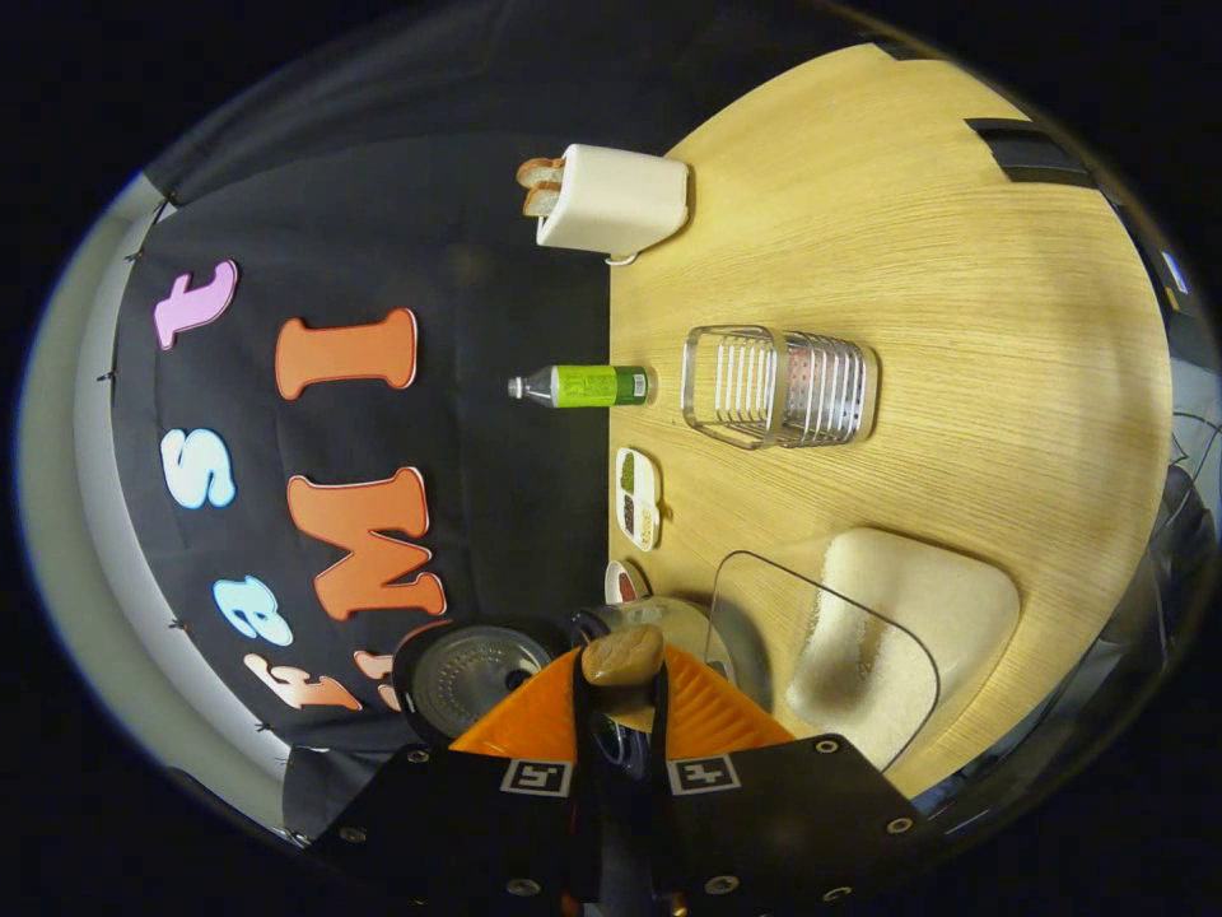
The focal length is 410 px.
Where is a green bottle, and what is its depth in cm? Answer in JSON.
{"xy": [563, 386], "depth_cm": 48.1}
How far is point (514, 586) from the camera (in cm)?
82.4
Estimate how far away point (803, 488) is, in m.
0.289
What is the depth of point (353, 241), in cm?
51.7
